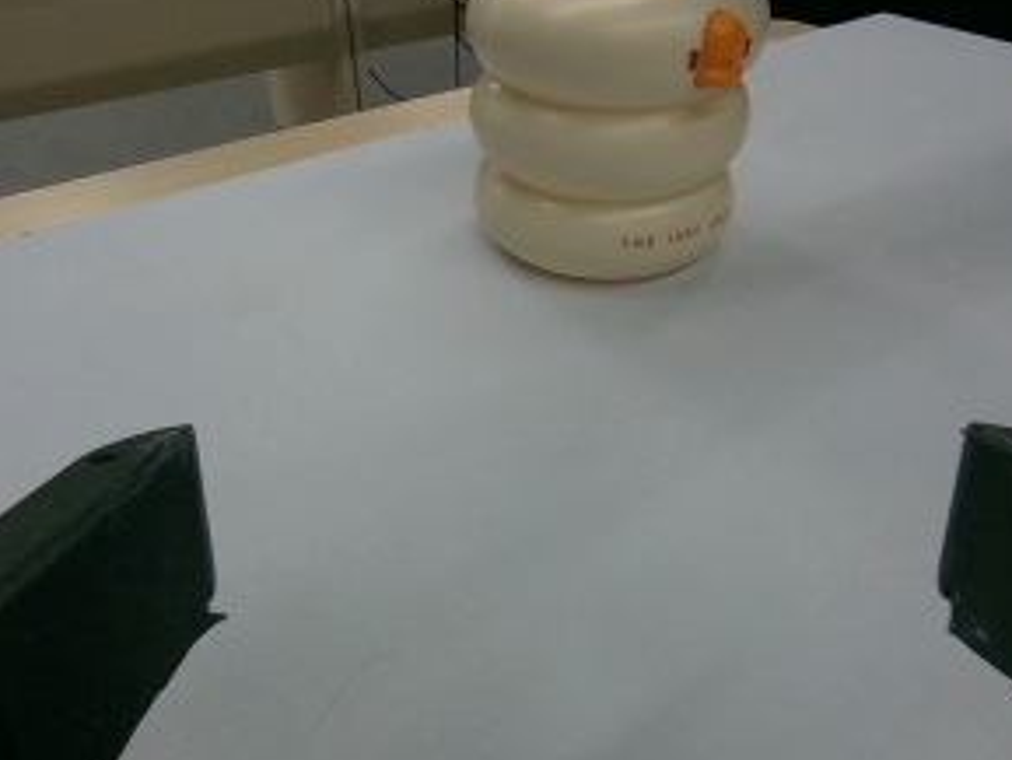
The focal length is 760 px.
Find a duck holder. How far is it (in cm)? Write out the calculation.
Location: (611, 106)
Endpoints: (474, 127), (747, 127)
Apparent size = 747 - 474 = 273 px
Physical size ≈ 9.6 cm
Distance = focal length * physical size / apparent size = 760 * 9.6 / 273 = 26.7 cm
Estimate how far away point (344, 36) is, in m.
1.64
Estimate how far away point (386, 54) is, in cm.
167.9
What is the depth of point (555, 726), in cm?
16.1
